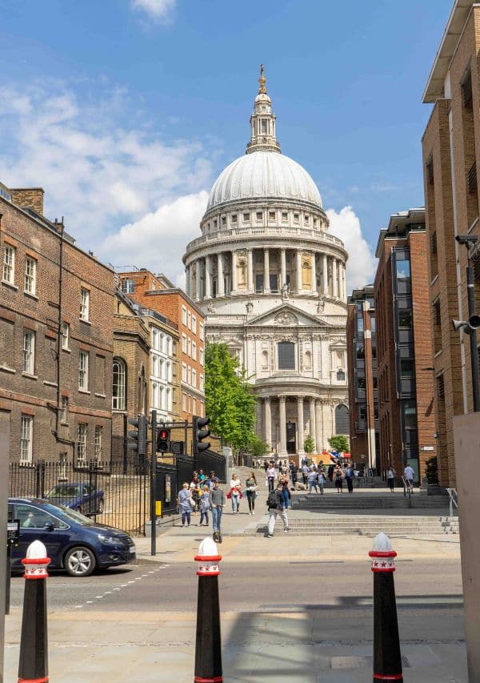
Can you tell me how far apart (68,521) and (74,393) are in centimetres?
1788

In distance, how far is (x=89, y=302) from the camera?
37625 millimetres

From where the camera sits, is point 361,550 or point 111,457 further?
point 111,457

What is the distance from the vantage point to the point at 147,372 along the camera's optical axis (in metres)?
51.8

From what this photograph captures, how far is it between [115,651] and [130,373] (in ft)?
120

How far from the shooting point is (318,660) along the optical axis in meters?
9.01

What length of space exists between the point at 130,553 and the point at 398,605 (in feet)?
24.4

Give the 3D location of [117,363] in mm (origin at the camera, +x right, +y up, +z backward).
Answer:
(-6523, -1147, -45688)

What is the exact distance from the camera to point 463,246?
31531 mm

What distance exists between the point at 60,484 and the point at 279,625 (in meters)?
19.8

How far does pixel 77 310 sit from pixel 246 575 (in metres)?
20.9

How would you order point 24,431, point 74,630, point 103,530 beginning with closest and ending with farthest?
point 74,630 < point 103,530 < point 24,431

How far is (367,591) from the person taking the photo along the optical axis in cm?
1449

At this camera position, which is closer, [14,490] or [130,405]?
[14,490]

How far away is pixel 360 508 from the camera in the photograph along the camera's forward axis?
35.1 metres

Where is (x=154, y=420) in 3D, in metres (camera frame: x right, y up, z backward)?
(-2.22, -2.04, -22.19)

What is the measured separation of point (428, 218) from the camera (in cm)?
3875

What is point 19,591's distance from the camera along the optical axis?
15398mm

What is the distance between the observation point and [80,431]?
36531 millimetres

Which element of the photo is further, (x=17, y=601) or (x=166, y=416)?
(x=166, y=416)

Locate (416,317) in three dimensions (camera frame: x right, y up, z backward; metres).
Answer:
(10.29, 1.40, -50.16)

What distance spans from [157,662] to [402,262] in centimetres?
4426

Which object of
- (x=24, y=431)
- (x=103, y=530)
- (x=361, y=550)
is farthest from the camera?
(x=24, y=431)
